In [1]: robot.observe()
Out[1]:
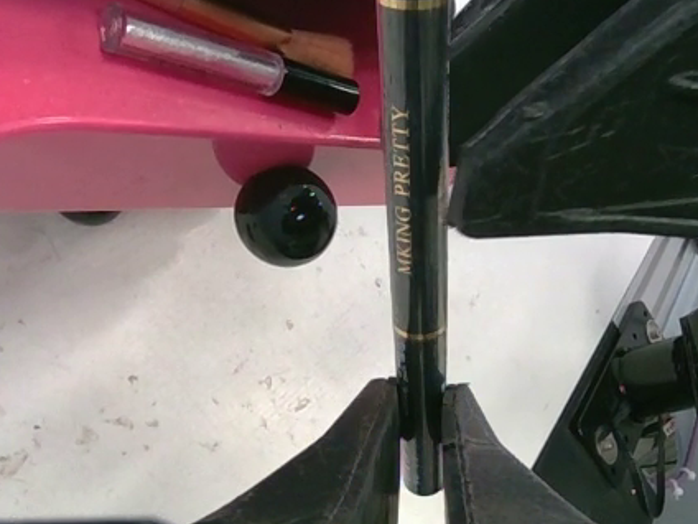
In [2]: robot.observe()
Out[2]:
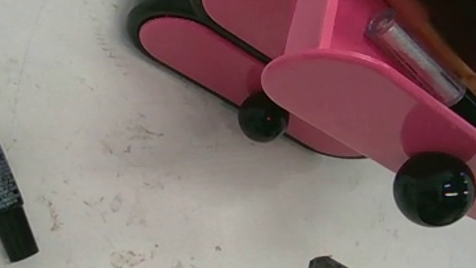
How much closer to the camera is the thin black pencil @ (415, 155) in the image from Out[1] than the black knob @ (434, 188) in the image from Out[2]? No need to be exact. 0.11 m.
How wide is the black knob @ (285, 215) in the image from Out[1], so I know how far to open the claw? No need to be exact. 0.03 m.
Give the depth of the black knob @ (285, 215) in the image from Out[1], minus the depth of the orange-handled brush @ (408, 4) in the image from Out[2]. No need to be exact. -0.04 m.
